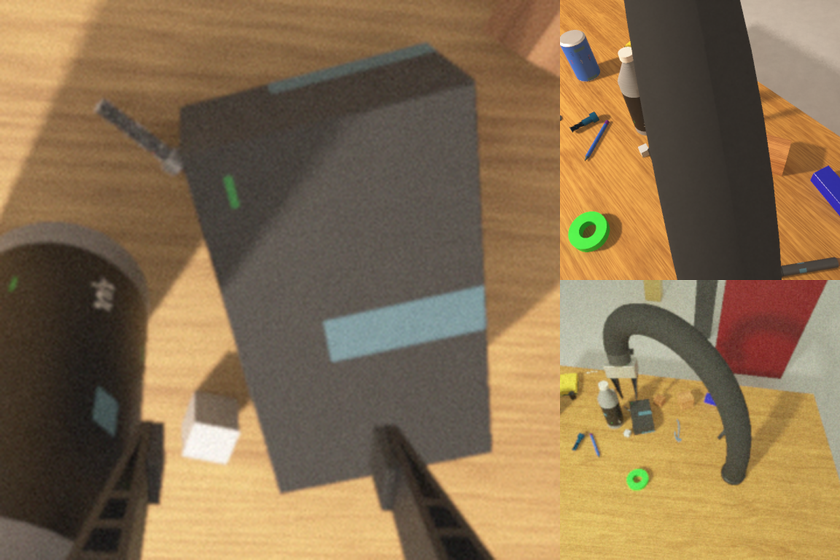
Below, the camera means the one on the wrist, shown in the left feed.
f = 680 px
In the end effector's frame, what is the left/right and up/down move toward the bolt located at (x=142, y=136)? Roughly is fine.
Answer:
Shift it 0.04 m left and 0.05 m up.
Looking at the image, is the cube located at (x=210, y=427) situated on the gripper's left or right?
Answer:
Left, judging by the image.
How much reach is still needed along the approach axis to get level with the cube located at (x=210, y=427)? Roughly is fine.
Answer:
Approx. 0.10 m.
